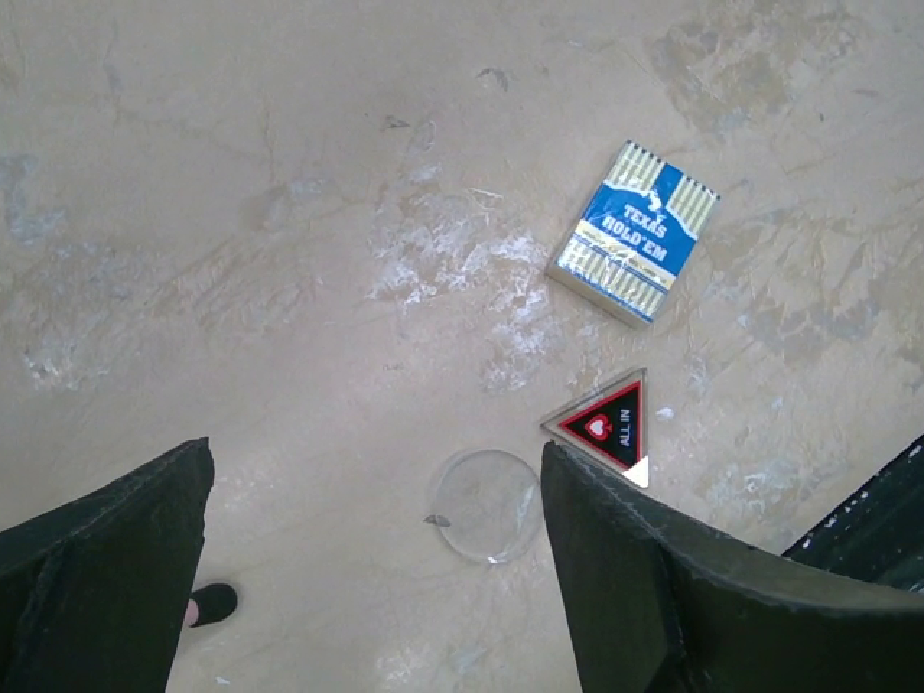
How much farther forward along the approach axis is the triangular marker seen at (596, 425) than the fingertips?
0.126 m
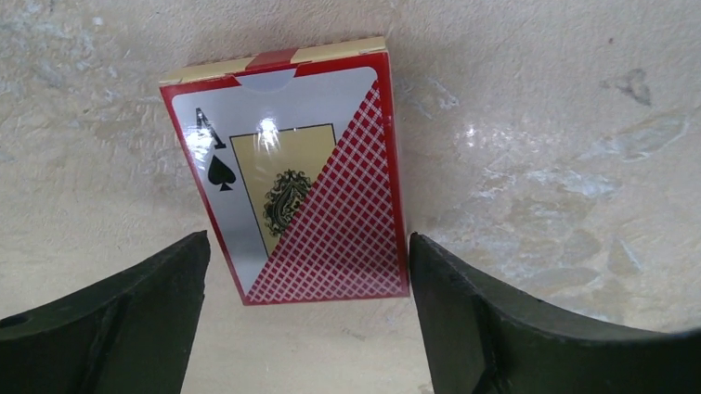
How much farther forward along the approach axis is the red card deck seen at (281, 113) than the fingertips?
0.007 m
